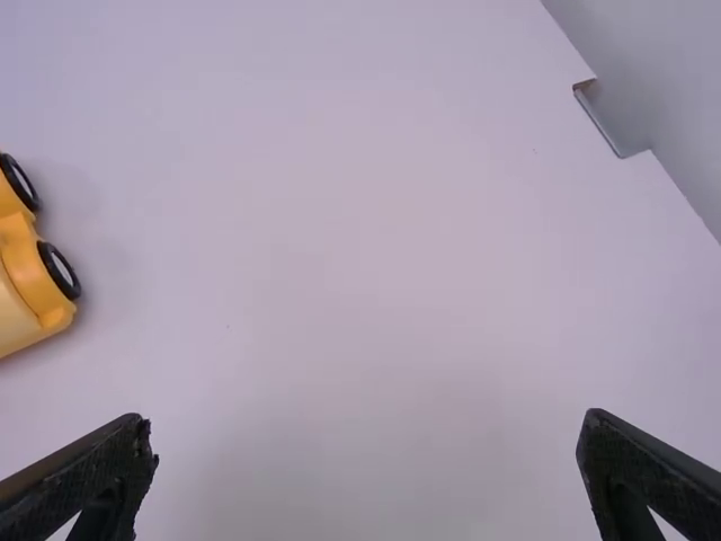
Is pixel (168, 21) out past 50cm from the camera?
No.
Assess if pixel (550, 454) is at a larger distance from the camera than pixel (611, 273).
No.
What's the range from the camera to pixel (435, 131)? Give it in cm. Tell me briefly.
About 27.4cm from the camera.
how far away is pixel (424, 123) from the camera in this shot
Give it in cm. Tell me briefly.
Depth: 27.4cm.
Depth estimate for pixel (686, 388), please. Give it in cm. Tell me briefly.
The depth is 24.8cm.
